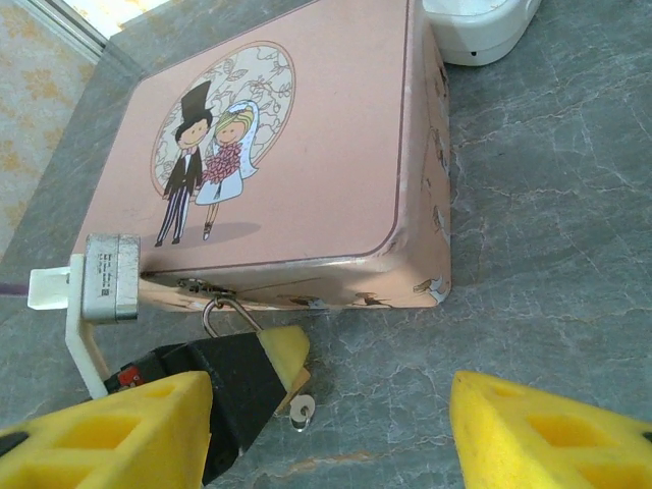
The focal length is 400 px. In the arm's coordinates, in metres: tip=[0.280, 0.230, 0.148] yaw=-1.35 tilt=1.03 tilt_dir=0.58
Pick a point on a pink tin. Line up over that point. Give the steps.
Pink tin: pixel (307, 133)
Spot straight below the gripper: (467, 418)
Gap right in the picture ≈ -0.040 m
Gap up in the picture ≈ 0.130 m
Picture right, in the arm's axes = (cos(yaw), sin(yaw)) = (cos(-1.35), sin(-1.35)) = (0.219, -0.976)
Picture up, in the arm's axes = (-sin(yaw), cos(yaw)) = (0.976, 0.219)
Move = gap right · picture right + gap up · picture up = -0.040 · (0.219, -0.976) + 0.130 · (0.976, 0.219) = (0.118, 0.068) m
New position = tip + move = (0.280, 0.230) + (0.118, 0.068) = (0.398, 0.298) m
Length of the move = √(0.118² + 0.068²) = 0.136 m
Already lined up (within 0.02 m)? 0.136 ≥ 0.02, so no
